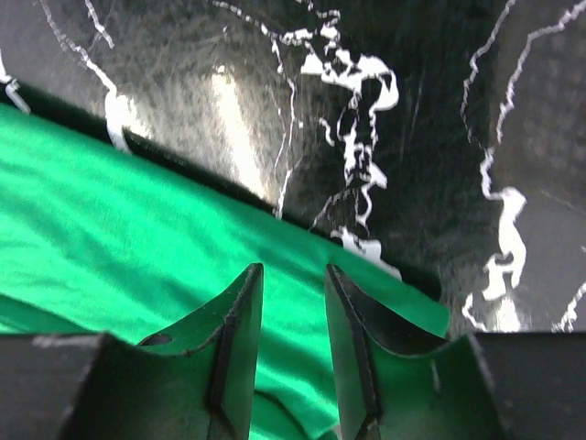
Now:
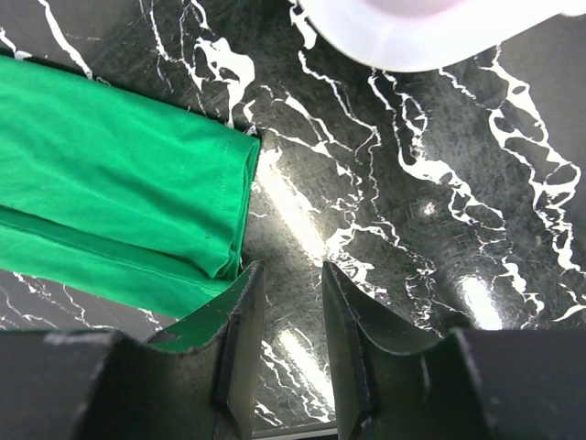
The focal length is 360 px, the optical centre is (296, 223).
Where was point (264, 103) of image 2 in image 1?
hidden
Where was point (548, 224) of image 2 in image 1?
out of view
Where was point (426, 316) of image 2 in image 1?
out of view
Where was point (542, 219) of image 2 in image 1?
out of view
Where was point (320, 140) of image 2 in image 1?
hidden
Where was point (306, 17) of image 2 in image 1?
[507, 272]
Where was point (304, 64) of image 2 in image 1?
[467, 307]
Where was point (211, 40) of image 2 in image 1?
[361, 239]
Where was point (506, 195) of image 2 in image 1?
out of view
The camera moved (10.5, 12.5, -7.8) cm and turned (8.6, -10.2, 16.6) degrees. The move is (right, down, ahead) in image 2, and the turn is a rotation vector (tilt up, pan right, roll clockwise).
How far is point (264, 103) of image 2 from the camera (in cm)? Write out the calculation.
Same point in image 1: hidden, so can't triangulate
Depth by eye ≈ 22.7 cm
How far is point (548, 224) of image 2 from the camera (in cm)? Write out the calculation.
Same point in image 1: out of view, so can't triangulate
Depth by eye ≈ 23.3 cm
